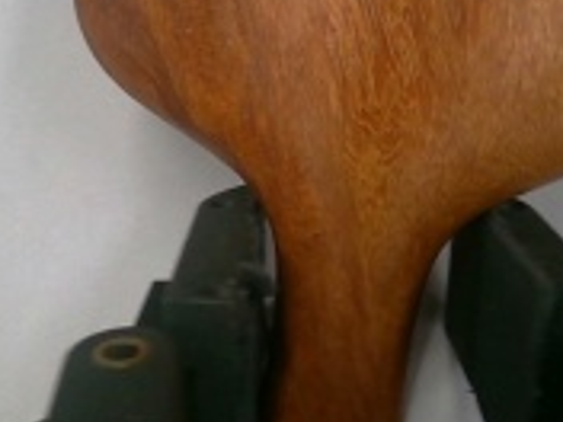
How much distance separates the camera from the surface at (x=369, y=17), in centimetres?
7.7
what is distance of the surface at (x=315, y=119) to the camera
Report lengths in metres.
0.078
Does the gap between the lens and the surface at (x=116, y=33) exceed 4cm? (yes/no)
Yes
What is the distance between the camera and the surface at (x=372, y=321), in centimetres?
7.9
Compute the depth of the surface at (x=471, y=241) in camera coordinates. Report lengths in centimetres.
8.8
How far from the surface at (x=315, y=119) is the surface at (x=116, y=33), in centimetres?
2.6
